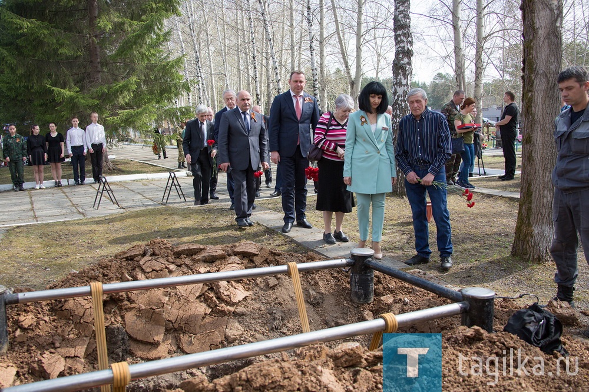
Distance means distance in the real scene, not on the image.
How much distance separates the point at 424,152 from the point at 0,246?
5.51 m

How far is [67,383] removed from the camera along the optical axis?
1.73 meters

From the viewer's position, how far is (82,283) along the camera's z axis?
3910mm

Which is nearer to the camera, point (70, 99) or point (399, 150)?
point (399, 150)

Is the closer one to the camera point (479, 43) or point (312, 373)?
point (312, 373)

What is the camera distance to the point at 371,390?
2115 mm

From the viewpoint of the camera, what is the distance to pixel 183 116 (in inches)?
704

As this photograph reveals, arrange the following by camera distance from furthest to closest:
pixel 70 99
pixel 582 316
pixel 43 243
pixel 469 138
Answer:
pixel 70 99 > pixel 469 138 > pixel 43 243 > pixel 582 316

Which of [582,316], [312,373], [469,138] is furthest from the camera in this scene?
[469,138]

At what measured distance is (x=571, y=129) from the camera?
11.4ft

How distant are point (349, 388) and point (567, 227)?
257 centimetres

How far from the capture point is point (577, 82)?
3365 millimetres

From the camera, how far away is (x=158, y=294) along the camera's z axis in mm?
3832

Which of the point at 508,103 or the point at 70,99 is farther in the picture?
the point at 70,99

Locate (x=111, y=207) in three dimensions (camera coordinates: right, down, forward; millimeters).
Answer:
(-3860, 242, 9648)

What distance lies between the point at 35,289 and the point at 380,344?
11.0 ft

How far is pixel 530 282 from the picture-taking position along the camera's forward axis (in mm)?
4371

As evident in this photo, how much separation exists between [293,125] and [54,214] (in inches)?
219

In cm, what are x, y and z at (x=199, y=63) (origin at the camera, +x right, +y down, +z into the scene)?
(-537, -747, 2589)

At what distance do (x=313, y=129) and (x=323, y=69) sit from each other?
1764 cm

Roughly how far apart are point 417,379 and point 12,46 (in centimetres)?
1895

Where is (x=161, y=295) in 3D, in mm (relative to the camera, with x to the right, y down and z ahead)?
(-1116, 831, 3838)

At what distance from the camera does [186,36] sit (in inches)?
1695
